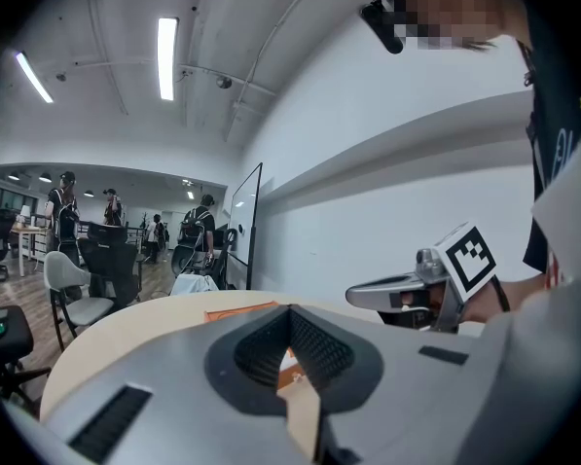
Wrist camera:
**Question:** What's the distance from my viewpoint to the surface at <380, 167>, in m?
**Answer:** around 0.63m

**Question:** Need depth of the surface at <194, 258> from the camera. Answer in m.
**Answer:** around 1.69m

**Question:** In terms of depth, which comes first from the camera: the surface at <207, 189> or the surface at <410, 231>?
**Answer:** the surface at <410, 231>

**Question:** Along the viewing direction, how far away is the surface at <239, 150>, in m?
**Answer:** around 3.02m

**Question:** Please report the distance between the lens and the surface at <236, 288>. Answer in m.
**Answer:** around 2.43m

